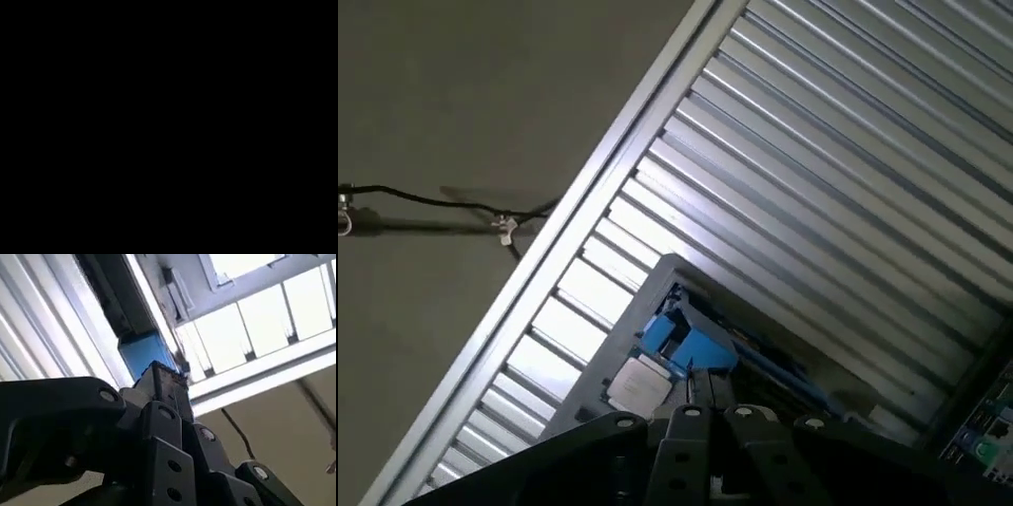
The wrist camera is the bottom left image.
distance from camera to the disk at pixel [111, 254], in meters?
Approx. 0.158 m.

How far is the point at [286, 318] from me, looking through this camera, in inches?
Approx. 13.5 in.

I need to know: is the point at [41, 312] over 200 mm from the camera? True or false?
True.

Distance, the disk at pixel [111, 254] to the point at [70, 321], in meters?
Approx. 0.187 m.

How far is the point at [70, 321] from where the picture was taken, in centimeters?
Approx. 33.5 cm.

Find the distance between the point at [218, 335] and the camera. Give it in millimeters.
Approx. 348 mm.

